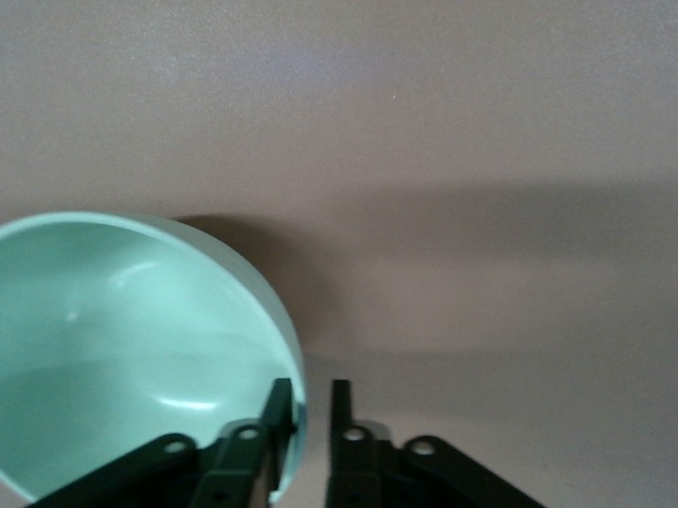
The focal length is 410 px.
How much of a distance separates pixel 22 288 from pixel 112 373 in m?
0.055

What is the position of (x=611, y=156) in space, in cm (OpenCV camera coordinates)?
(10.4, -3.8, 15.7)

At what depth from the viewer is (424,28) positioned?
0.150m

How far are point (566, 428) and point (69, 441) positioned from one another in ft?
0.736

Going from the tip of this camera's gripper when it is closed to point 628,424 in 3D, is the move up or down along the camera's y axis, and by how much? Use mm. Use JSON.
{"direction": "down", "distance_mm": 19}

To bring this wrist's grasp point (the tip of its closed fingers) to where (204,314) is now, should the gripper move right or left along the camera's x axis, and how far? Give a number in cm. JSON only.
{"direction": "left", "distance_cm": 5.1}

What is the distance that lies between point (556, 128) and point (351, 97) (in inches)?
3.14

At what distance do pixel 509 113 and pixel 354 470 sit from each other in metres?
0.135

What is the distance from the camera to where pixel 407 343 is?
189 millimetres

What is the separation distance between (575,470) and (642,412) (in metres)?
0.043

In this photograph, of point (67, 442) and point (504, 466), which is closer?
point (67, 442)

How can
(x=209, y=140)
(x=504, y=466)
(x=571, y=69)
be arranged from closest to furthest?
(x=571, y=69), (x=209, y=140), (x=504, y=466)

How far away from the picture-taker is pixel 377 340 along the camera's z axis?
0.622ft

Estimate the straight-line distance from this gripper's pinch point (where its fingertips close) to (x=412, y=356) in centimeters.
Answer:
5.3

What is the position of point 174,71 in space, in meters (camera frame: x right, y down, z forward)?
(-0.067, -0.074, 0.164)

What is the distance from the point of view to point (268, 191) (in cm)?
17.4

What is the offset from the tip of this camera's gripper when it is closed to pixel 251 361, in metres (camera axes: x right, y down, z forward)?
(-0.031, -0.011, 0.024)

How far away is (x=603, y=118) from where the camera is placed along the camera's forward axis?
15.3cm

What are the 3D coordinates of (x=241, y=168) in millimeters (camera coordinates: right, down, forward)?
(-42, -37, 173)

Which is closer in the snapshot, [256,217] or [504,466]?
[256,217]

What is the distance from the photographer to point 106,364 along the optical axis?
0.618ft

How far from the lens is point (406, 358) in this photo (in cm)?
19.1

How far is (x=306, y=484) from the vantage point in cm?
22.0

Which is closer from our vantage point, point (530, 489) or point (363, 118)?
point (363, 118)

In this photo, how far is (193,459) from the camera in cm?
11.0

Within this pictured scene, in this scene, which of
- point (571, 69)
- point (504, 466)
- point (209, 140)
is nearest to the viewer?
point (571, 69)

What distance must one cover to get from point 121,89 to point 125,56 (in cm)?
1.3
